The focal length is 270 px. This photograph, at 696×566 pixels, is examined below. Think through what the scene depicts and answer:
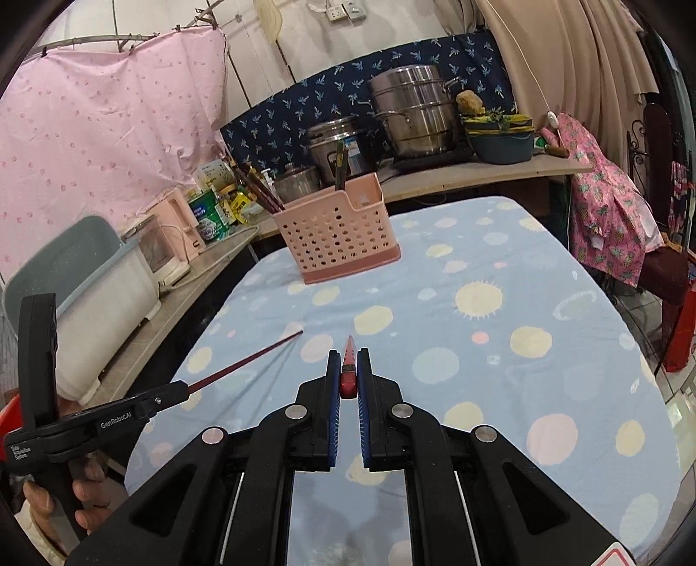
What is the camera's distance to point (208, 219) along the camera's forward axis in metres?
0.897

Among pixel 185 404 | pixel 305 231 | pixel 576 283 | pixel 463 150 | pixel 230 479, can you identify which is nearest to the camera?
pixel 230 479

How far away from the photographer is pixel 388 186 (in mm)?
767

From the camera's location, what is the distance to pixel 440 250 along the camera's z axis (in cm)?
42.9

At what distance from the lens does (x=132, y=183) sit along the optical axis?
0.671 m

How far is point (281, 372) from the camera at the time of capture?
331 millimetres

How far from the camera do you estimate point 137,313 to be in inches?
18.10

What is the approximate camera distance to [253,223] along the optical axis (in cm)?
95.2

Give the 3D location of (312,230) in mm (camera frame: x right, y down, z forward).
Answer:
(-62, -103, 436)

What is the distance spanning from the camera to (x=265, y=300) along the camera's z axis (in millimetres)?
506

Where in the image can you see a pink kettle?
[179,227]

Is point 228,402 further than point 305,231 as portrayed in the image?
No

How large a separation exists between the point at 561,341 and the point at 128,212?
114.0cm

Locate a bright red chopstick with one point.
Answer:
(349, 370)

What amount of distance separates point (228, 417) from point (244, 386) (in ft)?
0.165

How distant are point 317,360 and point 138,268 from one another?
1.553 ft

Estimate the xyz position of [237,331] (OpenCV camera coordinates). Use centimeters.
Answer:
(-20.0, 6.9, 44.9)

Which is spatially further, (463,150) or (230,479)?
(463,150)

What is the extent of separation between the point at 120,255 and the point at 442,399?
618 mm
